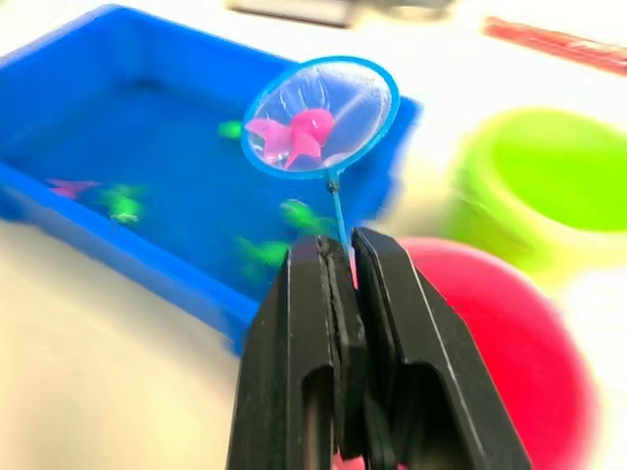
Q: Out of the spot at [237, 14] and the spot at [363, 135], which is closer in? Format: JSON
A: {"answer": "spot at [363, 135]"}
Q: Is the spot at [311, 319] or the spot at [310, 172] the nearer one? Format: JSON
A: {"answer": "spot at [311, 319]"}
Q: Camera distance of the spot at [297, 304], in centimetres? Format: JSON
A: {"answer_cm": 6.3}
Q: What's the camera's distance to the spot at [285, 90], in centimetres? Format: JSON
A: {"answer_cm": 18.7}
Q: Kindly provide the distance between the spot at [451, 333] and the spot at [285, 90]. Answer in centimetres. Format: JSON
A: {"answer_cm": 15.7}
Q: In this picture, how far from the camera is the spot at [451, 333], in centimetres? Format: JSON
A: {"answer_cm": 6.0}
